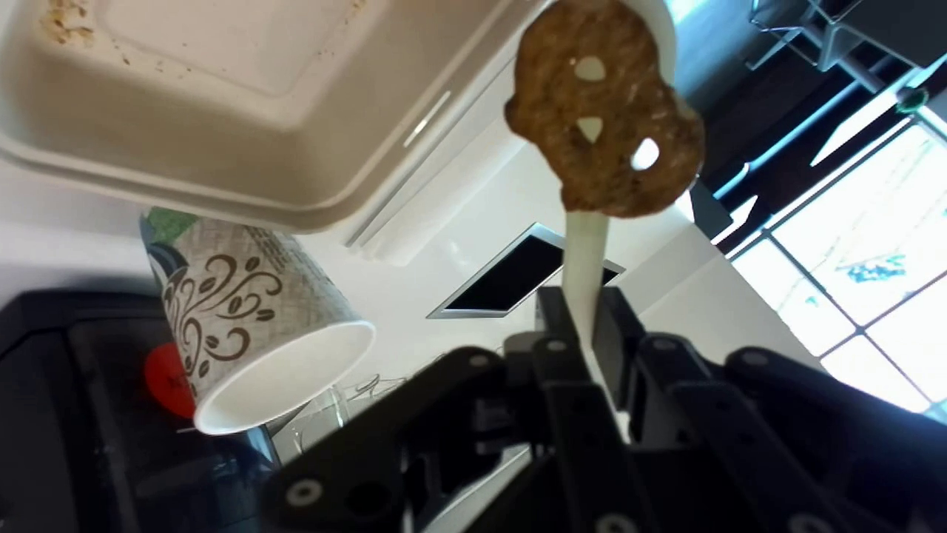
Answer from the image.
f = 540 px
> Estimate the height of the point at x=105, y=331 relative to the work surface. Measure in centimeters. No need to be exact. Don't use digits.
three centimetres
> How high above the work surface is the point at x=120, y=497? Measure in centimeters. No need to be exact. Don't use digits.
eleven centimetres
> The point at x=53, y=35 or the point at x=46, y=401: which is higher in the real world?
the point at x=46, y=401
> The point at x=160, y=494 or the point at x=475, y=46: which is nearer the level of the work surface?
the point at x=475, y=46
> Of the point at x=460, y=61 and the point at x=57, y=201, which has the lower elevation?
the point at x=57, y=201
